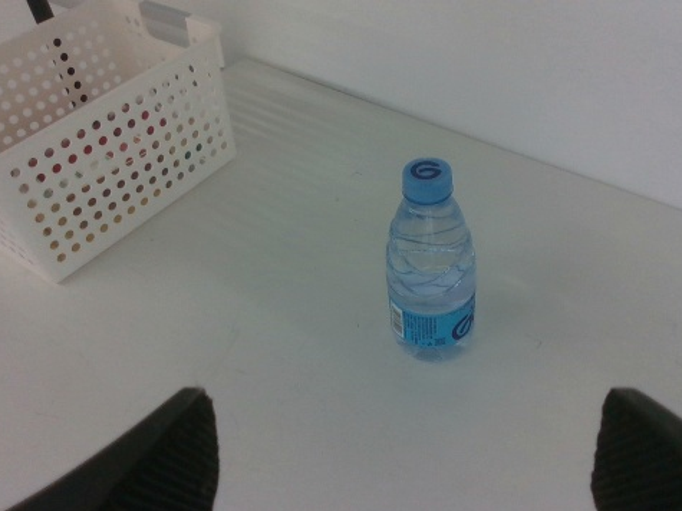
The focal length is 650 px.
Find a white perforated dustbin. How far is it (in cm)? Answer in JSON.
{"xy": [76, 161], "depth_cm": 54.1}
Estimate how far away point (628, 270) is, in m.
0.555
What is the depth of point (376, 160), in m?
0.698
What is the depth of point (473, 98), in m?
0.686
